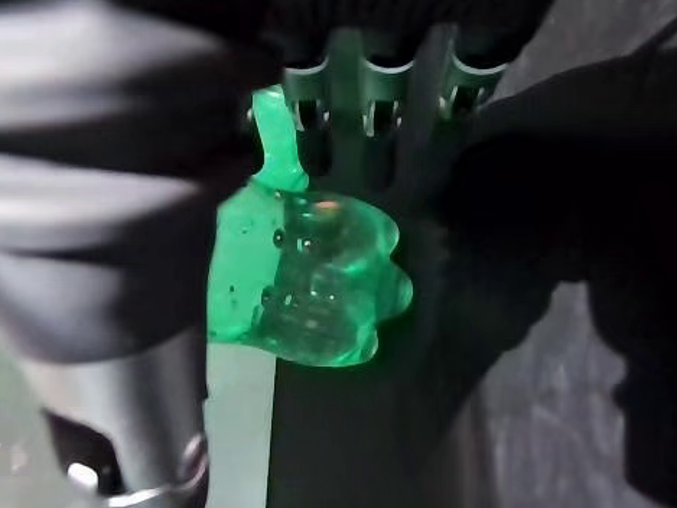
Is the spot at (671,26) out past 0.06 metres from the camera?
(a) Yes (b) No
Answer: (a)
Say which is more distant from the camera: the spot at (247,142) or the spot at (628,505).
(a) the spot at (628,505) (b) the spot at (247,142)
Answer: (a)
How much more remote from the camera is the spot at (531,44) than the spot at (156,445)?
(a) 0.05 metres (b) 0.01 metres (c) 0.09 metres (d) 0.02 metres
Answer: (c)
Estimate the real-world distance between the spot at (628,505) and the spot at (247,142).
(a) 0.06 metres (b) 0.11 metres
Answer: (b)
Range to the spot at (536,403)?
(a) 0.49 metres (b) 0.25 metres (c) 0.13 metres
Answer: (c)
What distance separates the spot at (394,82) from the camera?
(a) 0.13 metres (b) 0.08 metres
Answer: (a)
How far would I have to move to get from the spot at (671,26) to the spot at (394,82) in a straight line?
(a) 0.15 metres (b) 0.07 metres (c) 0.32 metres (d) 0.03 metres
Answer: (b)
